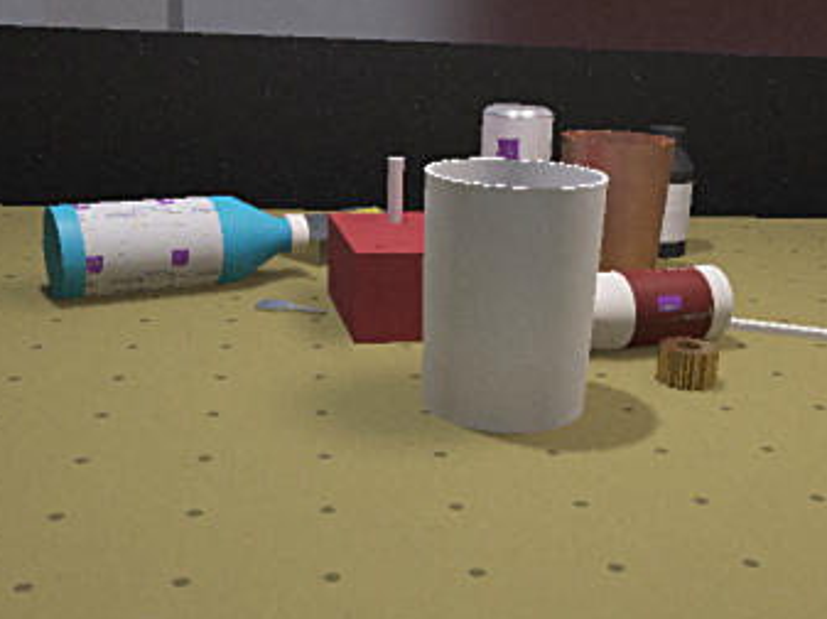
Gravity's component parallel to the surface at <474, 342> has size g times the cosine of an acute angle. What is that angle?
1°
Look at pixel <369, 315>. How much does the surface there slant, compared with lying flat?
90°
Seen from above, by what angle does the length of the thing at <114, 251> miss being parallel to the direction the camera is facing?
60°
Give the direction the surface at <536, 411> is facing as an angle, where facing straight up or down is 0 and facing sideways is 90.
88°
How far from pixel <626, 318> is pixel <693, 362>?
6 centimeters
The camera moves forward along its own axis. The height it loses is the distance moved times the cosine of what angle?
74°
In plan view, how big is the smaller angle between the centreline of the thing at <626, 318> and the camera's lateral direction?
21°
